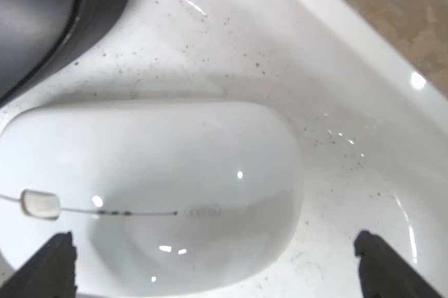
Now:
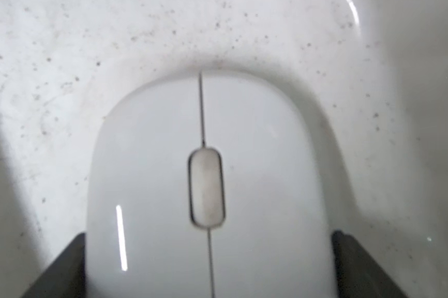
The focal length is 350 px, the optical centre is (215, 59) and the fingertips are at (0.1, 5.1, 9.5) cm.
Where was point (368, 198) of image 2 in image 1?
[281, 120]
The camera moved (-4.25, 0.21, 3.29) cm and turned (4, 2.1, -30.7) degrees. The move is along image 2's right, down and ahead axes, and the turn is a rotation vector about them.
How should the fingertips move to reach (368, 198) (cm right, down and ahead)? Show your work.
Match in image 1: (281, 120)
Lens distortion: small
Corrected for the turn = (281, 120) rotated by (-4, -2.1, 30.7) degrees = (222, 166)
Shift in x = 222 - 368 = -146 px
Pixels from centre = 222 - 215 = 7 px
Depth = (focal length * move right - pixels from centre * move ahead) / shift = (350 * (-4.25) - 7 * 3.29) / (-146) = (-1487.5 - 23.03) / (-146) = -1510.53 / (-146) = 10.3 cm
Right of the camera ≈ 4.5 cm
Down from the camera ≈ 3.8 cm
From the fingertips = (right, down, depth) - fingertips = (4.5, 3.8, 10.3) - (0.1, 5.1, 9.5) = (4.4, -1.3, 0.8) cm
Between the fingers? maybe
